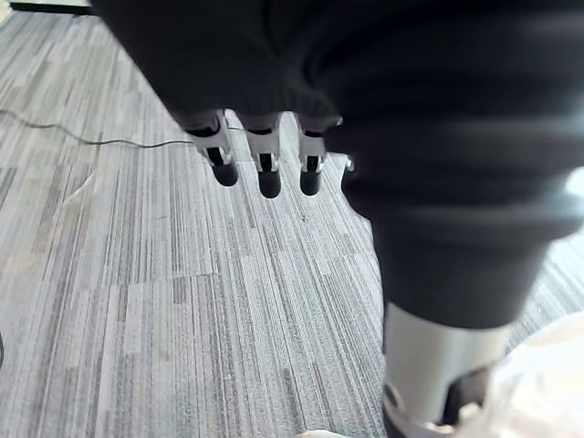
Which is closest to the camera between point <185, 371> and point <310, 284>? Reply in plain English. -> Of point <185, 371> and point <310, 284>, the shallower in depth is point <185, 371>.
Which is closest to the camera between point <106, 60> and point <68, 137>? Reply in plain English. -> Of point <106, 60> and point <68, 137>, the shallower in depth is point <68, 137>.
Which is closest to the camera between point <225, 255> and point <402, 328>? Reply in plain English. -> Of point <225, 255> and point <402, 328>, the shallower in depth is point <402, 328>.
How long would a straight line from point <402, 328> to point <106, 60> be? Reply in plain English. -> Going straight from point <402, 328> to point <106, 60> covers 158.1 centimeters.
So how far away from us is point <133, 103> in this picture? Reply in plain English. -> Point <133, 103> lies at roughly 102.9 centimeters from the camera.
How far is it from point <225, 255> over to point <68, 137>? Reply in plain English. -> Point <68, 137> lies at a distance from point <225, 255> of about 66.0 centimeters.
